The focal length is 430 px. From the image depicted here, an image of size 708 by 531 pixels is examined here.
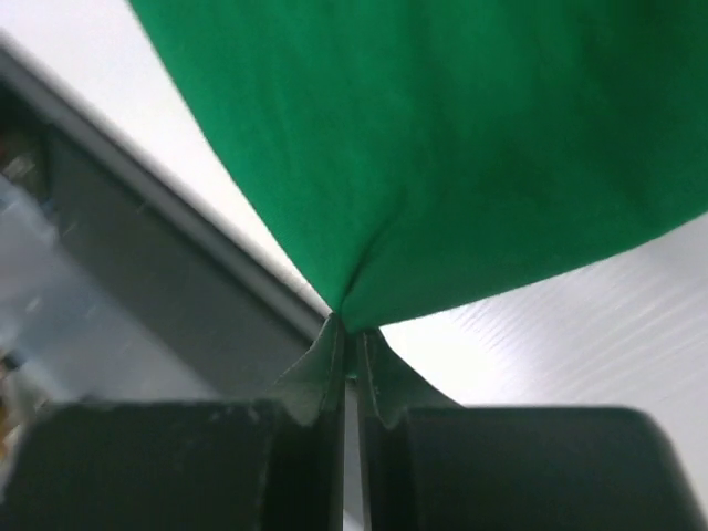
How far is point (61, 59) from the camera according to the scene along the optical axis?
0.271 m

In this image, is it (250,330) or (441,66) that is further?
(250,330)

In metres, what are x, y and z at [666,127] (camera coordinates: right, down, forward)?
(0.097, -0.044, 0.135)

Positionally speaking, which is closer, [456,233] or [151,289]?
[456,233]

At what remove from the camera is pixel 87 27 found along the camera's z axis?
24.4cm

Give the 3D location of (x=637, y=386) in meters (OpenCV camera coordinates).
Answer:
(0.117, 0.050, 0.178)

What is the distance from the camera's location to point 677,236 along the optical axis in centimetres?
14.5

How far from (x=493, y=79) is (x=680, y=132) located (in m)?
0.060

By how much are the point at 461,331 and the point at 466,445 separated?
0.604 feet

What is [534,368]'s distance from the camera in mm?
199

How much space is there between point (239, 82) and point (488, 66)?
0.107m

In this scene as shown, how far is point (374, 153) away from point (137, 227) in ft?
0.696

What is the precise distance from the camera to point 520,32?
0.455 ft

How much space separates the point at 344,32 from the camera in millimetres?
161

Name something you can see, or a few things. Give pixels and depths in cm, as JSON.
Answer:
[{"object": "cloth", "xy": [444, 144], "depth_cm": 16.3}]

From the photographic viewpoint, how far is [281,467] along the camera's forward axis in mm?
37

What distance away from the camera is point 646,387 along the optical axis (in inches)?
6.95

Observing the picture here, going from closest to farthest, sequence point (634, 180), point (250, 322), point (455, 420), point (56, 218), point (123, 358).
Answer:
point (455, 420) → point (634, 180) → point (250, 322) → point (56, 218) → point (123, 358)
